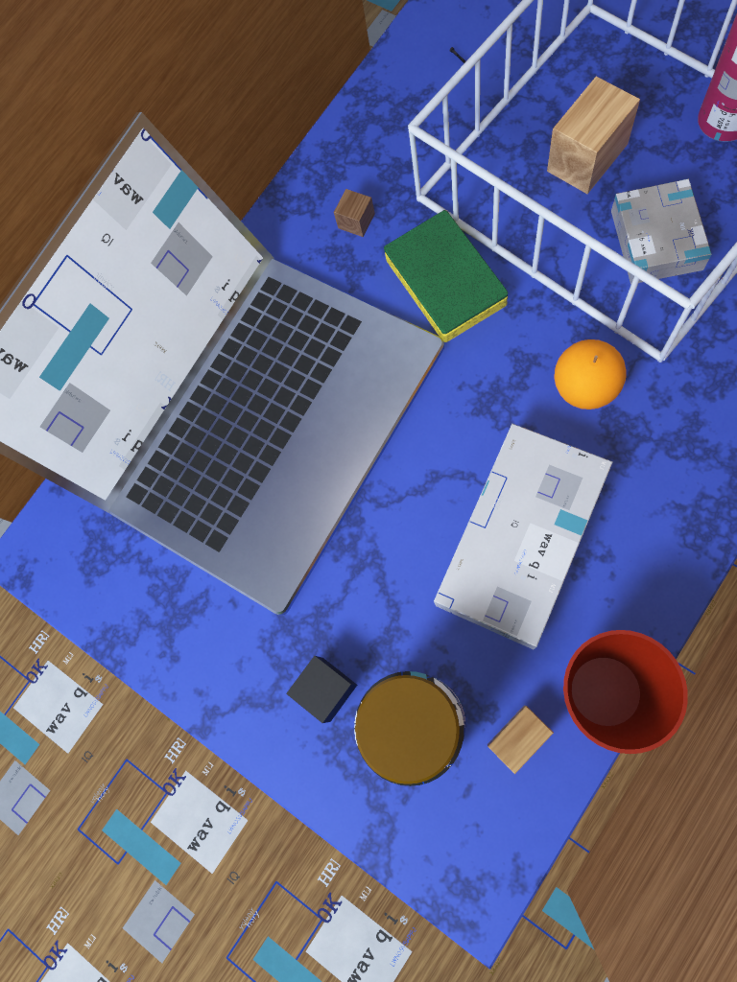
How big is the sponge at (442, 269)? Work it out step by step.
Real size: about 11.7 cm
Endpoints: (413, 228), (478, 321)
Size in pixels = sqrt((478 - 413)^2 + (321 - 228)^2) = 113 px
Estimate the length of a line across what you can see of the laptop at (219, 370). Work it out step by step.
Real size: about 33.8 cm
Endpoints: (32, 260), (375, 463)
Size in pixels = sqrt((375 - 32)^2 + (463 - 260)^2) = 399 px
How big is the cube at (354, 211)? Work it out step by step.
Real size: about 3.9 cm
Endpoints: (347, 231), (361, 193)
Size in pixels = sqrt((361 - 347)^2 + (231 - 193)^2) = 40 px
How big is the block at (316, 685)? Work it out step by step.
Real size: about 4.3 cm
Endpoints: (300, 673), (342, 705)
Size in pixels = sqrt((342 - 300)^2 + (705 - 673)^2) = 53 px
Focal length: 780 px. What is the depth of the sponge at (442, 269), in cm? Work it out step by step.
Distance from the camera = focal length * real size / size in pixels = 780 * 11.7 / 113 = 80.8 cm
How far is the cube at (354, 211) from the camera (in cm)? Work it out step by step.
Distance from the camera = focal length * real size / size in pixels = 780 * 3.9 / 40 = 76.0 cm
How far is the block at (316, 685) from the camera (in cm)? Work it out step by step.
Distance from the camera = focal length * real size / size in pixels = 780 * 4.3 / 53 = 63.3 cm
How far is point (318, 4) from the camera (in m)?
1.16
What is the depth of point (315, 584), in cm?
72.2
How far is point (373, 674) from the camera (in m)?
0.69
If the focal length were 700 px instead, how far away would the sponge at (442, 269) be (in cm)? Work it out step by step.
Distance from the camera = focal length * real size / size in pixels = 700 * 11.7 / 113 = 72.5 cm
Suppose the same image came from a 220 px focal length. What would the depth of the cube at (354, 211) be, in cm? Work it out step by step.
Distance from the camera = focal length * real size / size in pixels = 220 * 3.9 / 40 = 21.4 cm
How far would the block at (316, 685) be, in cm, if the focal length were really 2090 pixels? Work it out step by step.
Distance from the camera = focal length * real size / size in pixels = 2090 * 4.3 / 53 = 169.6 cm
